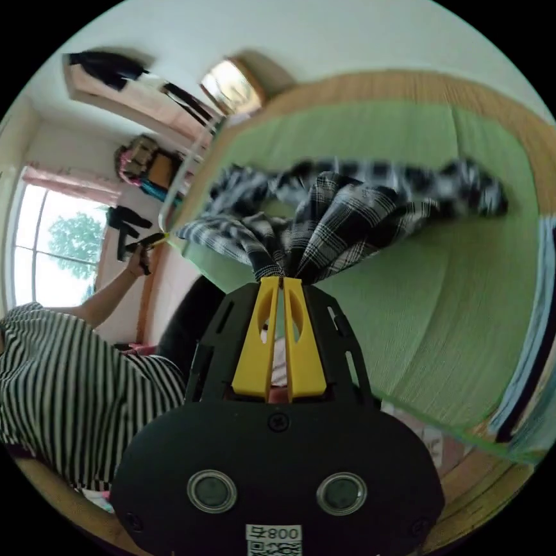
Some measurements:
1. Quick one: depth of the spot at pixel (290, 126)?
a) 99.8cm b) 47.4cm c) 210.0cm d) 442.1cm
b) 47.4cm
2. Is the spot at pixel (204, 188) set back farther from the camera than the spot at pixel (308, 376)?
a) Yes b) No
a) Yes
3. Could you tell me how far apart the spot at pixel (290, 126) and the spot at pixel (405, 365) really are?
a) 46.1cm b) 69.2cm
b) 69.2cm
4. Straight-line distance, the spot at pixel (308, 376) to the spot at pixel (142, 220)?
a) 323.5cm b) 153.3cm
a) 323.5cm
5. For this image, determine the depth of the spot at pixel (356, 159).
a) 32.0cm b) 15.8cm
a) 32.0cm
6. Which is farther away in this picture, the spot at pixel (405, 365) or the spot at pixel (142, 220)?
a) the spot at pixel (405, 365) b) the spot at pixel (142, 220)
b) the spot at pixel (142, 220)
7. Range to the spot at pixel (301, 369)?
a) 6.5cm b) 11.5cm
a) 6.5cm
